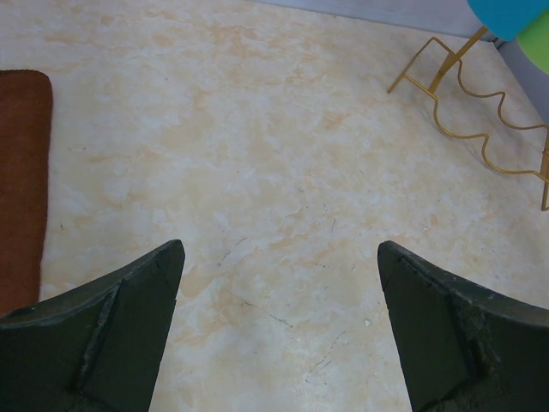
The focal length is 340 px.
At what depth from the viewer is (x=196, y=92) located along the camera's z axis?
0.442 meters

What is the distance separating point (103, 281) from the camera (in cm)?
9.8

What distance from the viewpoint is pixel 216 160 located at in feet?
1.334

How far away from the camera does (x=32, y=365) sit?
0.060 m

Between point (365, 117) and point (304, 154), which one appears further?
point (365, 117)

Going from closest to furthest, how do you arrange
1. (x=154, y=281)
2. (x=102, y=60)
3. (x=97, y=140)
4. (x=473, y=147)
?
(x=154, y=281)
(x=97, y=140)
(x=102, y=60)
(x=473, y=147)

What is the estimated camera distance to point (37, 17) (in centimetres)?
41.1

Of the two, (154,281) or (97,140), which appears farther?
(97,140)

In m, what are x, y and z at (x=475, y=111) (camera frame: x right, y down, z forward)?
(0.382, -0.185, 0.645)

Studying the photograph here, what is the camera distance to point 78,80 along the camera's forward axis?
39.2 cm

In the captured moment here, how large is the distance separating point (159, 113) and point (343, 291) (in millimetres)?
306

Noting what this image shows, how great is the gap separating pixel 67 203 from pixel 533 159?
77.2 centimetres

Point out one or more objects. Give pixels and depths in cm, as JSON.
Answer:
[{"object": "rack", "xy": [480, 112], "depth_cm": 64.9}]

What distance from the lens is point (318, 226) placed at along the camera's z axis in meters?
0.414

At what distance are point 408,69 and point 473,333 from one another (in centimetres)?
65.7

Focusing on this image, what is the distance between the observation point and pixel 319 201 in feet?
1.413

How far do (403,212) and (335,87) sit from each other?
227mm

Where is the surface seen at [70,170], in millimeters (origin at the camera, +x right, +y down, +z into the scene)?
(-216, -37, 344)
